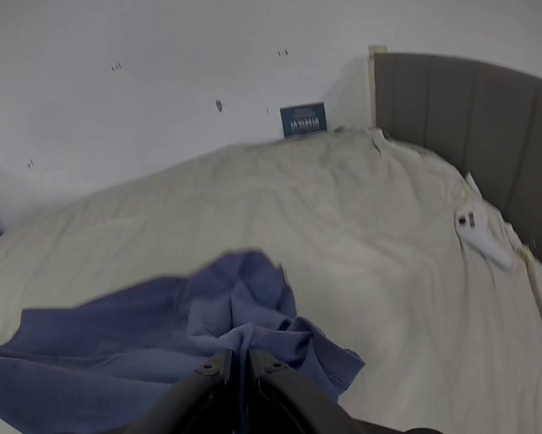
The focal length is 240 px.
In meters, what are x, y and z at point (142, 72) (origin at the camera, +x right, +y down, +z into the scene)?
(-0.456, -0.556, 0.727)

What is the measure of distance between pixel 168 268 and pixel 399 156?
60.4 centimetres

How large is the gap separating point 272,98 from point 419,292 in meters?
0.83

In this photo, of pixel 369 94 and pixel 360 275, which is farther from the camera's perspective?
pixel 369 94

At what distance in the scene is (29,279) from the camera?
16.58 inches

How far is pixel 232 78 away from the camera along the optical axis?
80.7 cm

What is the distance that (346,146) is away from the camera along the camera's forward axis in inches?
27.72

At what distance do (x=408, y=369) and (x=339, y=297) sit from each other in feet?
0.41

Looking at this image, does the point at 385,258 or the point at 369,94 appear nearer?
the point at 385,258

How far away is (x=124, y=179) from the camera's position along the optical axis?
936 millimetres

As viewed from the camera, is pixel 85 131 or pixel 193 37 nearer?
pixel 193 37

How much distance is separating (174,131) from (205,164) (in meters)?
0.22

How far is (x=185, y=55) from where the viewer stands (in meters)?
0.73

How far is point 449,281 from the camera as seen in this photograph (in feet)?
0.91

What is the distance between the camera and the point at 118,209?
63.9 cm

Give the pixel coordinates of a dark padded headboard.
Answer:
[522, 147]

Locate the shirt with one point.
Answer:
[232, 287]

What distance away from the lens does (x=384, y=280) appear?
30.3cm

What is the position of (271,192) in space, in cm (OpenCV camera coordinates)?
(0.1, -5.4, 54.1)
